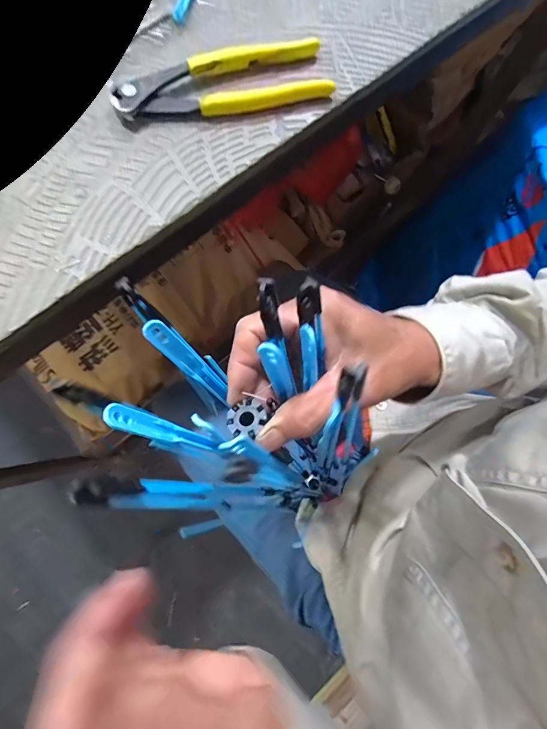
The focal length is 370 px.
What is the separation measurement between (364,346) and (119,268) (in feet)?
0.596

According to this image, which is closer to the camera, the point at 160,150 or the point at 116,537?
the point at 160,150

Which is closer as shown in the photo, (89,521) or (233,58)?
(233,58)

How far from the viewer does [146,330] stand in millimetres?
189

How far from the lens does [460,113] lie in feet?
3.818

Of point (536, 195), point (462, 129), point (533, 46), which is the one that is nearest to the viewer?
point (536, 195)

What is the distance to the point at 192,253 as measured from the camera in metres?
0.839

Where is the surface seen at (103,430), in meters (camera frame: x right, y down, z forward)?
(-0.387, 0.150, 0.832)

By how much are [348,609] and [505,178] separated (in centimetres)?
66.8

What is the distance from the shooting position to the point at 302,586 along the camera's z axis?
0.397m

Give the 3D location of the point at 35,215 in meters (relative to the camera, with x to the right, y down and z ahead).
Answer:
(-0.168, -0.105, 0.257)

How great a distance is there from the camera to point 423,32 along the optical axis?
1.002ft

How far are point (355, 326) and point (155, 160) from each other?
20.2cm

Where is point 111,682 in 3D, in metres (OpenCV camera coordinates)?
(-0.058, 0.114, 0.131)

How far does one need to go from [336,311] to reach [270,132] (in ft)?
0.605

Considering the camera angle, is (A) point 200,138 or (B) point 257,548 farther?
(B) point 257,548

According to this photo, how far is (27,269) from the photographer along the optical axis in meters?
0.248

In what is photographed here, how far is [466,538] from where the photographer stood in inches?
8.31

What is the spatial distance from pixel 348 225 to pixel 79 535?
1.094 m

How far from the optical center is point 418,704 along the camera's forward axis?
0.593ft

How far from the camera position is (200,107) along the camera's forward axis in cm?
27.1

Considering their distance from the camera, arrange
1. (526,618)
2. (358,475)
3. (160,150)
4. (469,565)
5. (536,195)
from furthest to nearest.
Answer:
(536,195) → (358,475) → (160,150) → (469,565) → (526,618)

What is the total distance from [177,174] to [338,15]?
200 millimetres
